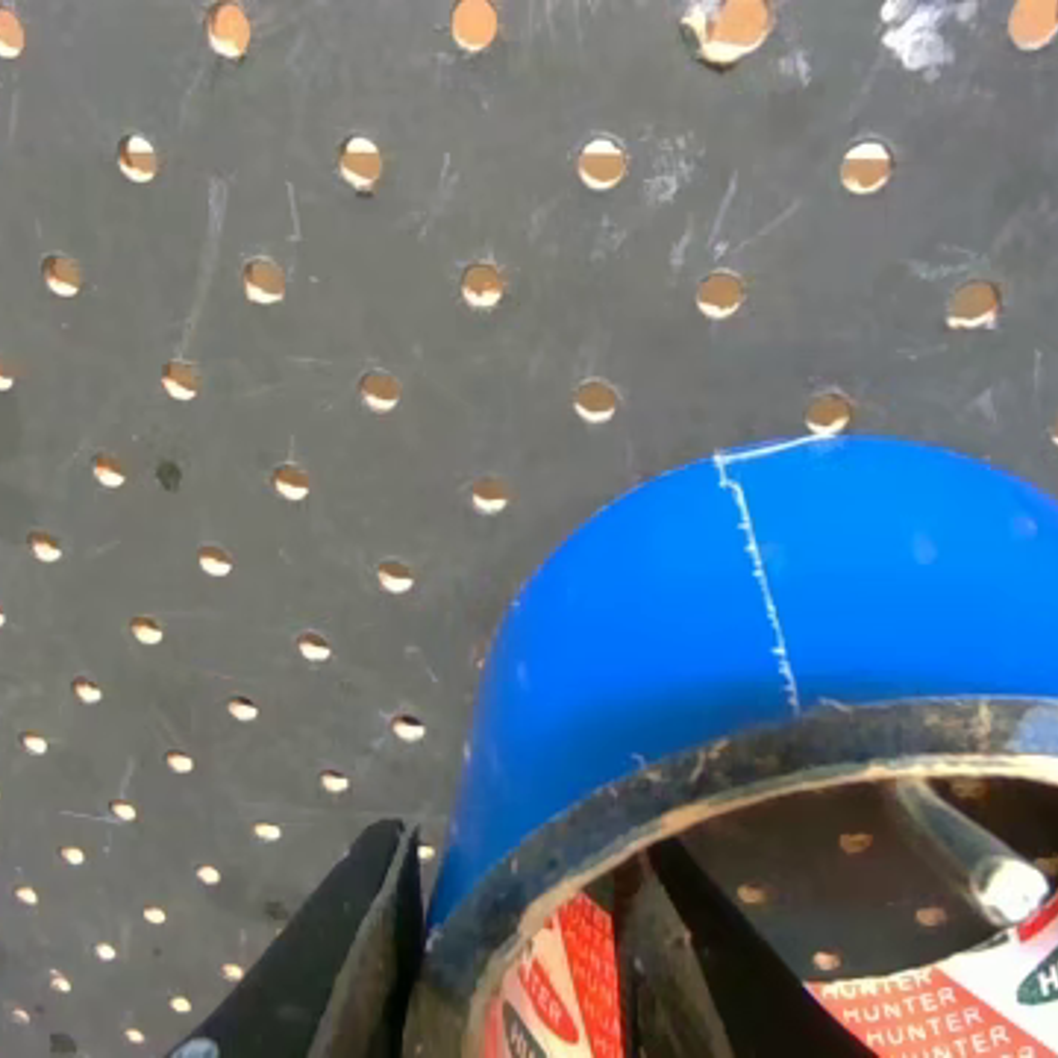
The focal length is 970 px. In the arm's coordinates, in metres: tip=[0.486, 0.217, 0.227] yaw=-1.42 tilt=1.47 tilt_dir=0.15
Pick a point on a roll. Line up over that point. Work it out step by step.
Roll: at (844, 636)
Where the gripper would land: (518, 833)
Error right in the image ~ 0.027 m
Error up in the image ~ -0.007 m, after correcting for the viewing angle (in raw pixels, the point is above the landing spot)
Image right, in the arm's axes = (cos(yaw), sin(yaw)) = (cos(-1.42), sin(-1.42)) = (0.150, -0.989)
Image up, in the arm's axes = (-sin(yaw), cos(yaw)) = (0.989, 0.150)
Move = error right * image right + error up * image up = 0.027 * (0.150, -0.989) + (-0.007) * (0.989, 0.150) = (-0.003, -0.028) m
Goal = tip + move = (0.486, 0.217) + (-0.003, -0.028) = (0.483, 0.189) m
Length of the move = sqrt((-0.003)**2 + (-0.028)**2) = 0.028 m
Lined up to begin with (within 0.02 m)? 0.028 >= 0.02, so no
